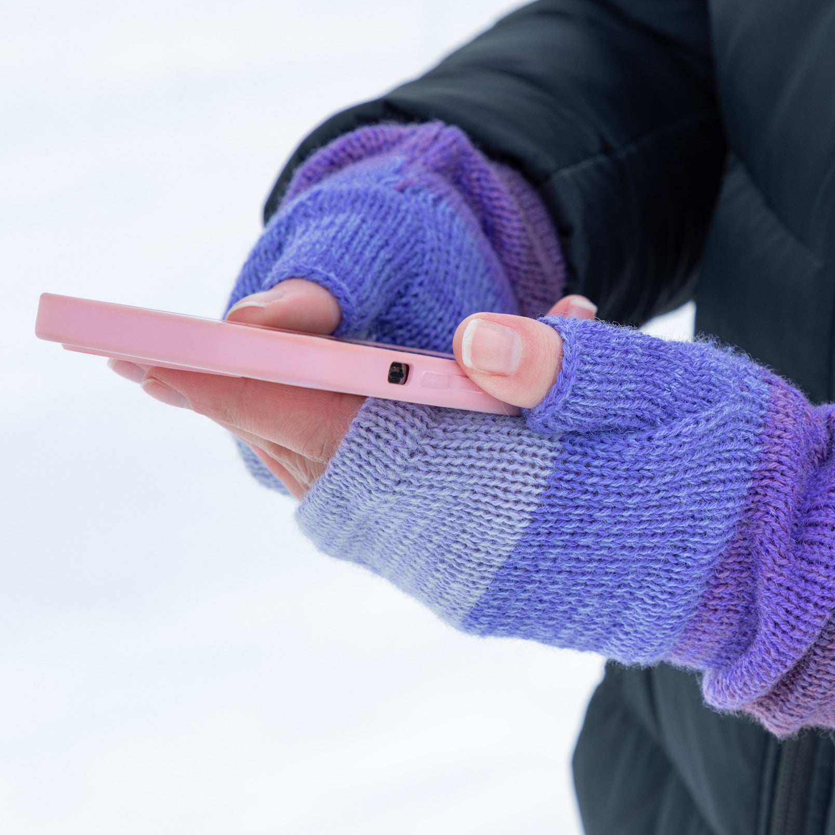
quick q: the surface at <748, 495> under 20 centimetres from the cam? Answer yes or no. no
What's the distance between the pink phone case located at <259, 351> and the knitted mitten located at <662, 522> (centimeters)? 13.4 centimetres
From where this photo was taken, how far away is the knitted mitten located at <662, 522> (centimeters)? 48.9 centimetres
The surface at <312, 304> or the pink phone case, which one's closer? the pink phone case
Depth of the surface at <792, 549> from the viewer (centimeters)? 48.8 centimetres
